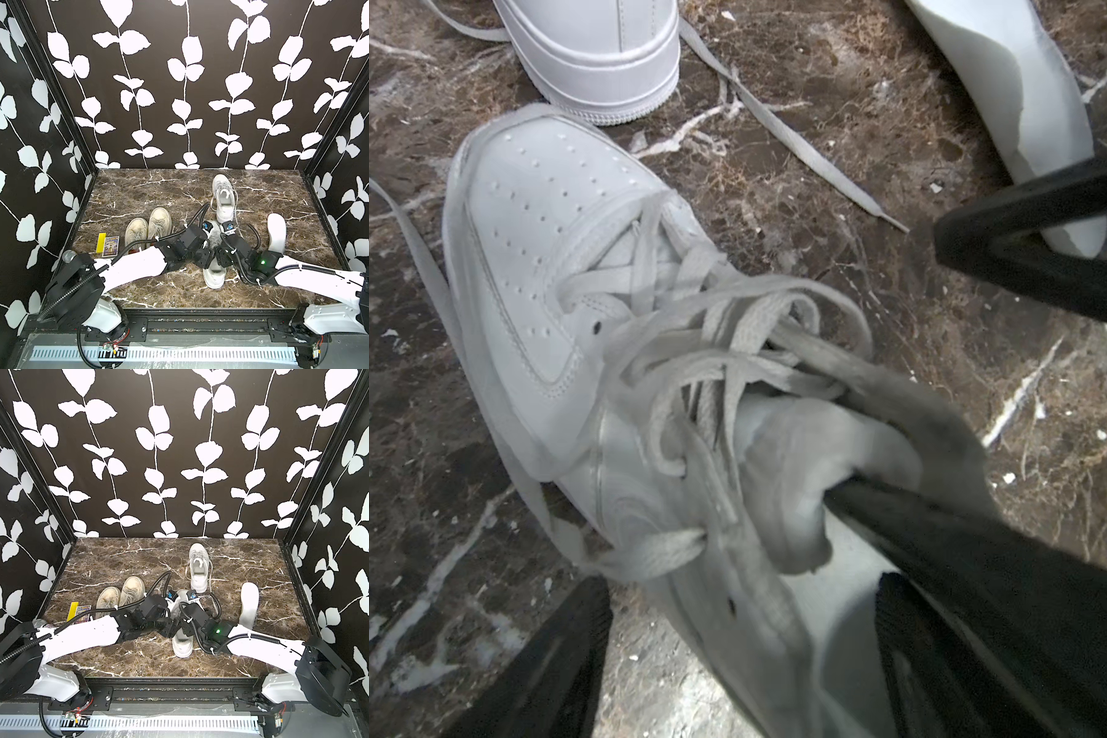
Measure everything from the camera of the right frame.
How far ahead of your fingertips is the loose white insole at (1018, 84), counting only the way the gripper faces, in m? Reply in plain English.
Along the tool axis, the loose white insole at (1018, 84) sits beyond the tool tip by 0.215 metres.
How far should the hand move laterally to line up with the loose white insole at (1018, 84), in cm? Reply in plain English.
The left-right offset of the loose white insole at (1018, 84) with respect to the end effector is 16.2 centimetres to the right.
